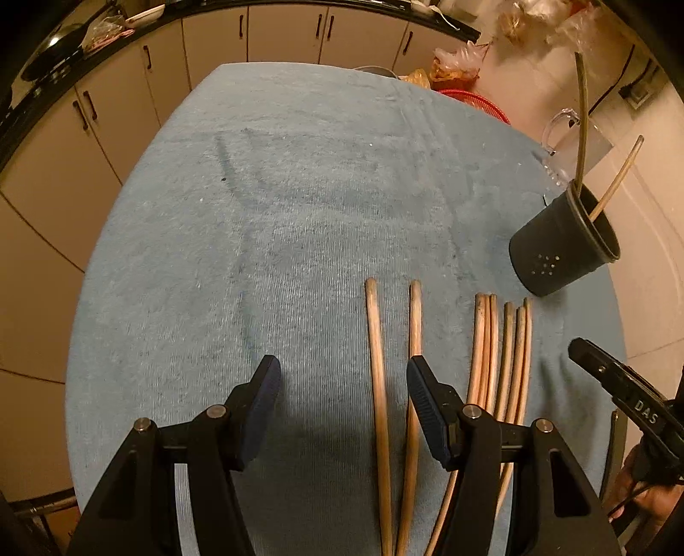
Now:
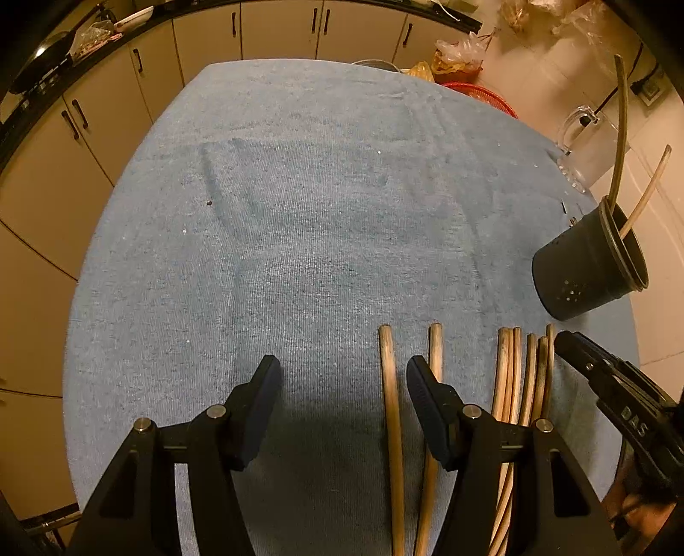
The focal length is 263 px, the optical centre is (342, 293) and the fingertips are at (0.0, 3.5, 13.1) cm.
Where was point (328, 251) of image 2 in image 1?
[324, 218]
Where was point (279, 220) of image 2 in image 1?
[283, 193]
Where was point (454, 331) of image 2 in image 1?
[433, 290]
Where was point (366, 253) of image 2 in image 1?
[356, 222]
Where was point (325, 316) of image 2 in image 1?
[319, 269]
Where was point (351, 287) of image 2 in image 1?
[342, 247]
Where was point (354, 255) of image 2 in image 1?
[346, 222]
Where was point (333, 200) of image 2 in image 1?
[330, 180]
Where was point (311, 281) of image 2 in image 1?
[309, 239]
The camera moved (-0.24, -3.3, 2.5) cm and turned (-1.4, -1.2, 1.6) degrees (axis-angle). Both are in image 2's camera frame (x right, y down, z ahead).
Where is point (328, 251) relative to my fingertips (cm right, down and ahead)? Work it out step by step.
In image 1: (324, 218)
Lens distortion: small
Without the rotation = (324, 218) rotated by (1.4, 1.2, -1.6) degrees = (327, 212)
Parallax in y = 212 - 251 = -39 px
Pixels from centre = 212 - 293 = -81 px
Depth = (focal length · move down - pixels from centre · move ahead) / parallax = (263 · (-3.3) - (-81) · 2.5) / (-39) = (-867.9 - (-202.5)) / (-39) = -665.4 / (-39) = 17.1 cm
Right of the camera = (x - centre x) · depth / focal length = (328 - 342) · 17.1 / 263 = -0.9 cm
Down from the camera = (y - centre y) · depth / focal length = (251 - 293) · 17.1 / 263 = -2.7 cm
Offset = (right, down, depth) - fingertips = (-0.9, -2.7, 17.1) - (0.0, 3.5, 13.1) = (-0.9, -6.2, 4.0) cm
If I closed now, would that point be between the fingertips? no
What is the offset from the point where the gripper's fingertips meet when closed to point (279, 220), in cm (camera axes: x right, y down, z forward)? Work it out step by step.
In image 1: (283, 193)
Lens distortion: too large to triangulate
Depth by eye ≈ 16.4 cm
Right of the camera ≈ -4.1 cm
Down from the camera ≈ -4.8 cm
Offset = (right, down, depth) - fingertips = (-4.1, -4.8, 16.4) - (0.0, 3.5, 13.1) = (-4.1, -8.3, 3.3) cm
If I closed now, would that point be between the fingertips? no
